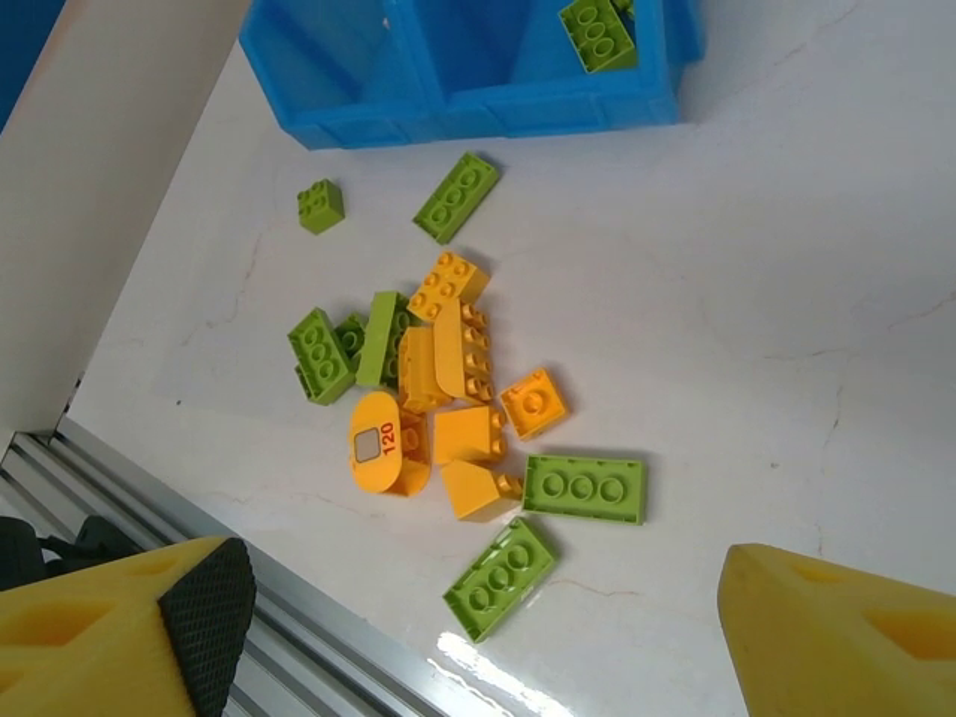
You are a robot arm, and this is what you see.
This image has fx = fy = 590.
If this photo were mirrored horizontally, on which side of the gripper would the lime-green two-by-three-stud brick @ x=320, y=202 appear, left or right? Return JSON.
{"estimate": "right"}
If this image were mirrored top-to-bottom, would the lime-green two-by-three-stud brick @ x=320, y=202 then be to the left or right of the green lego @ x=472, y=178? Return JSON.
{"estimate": "left"}
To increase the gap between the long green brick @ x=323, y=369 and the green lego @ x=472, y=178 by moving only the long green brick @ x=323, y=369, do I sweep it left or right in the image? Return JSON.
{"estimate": "left"}
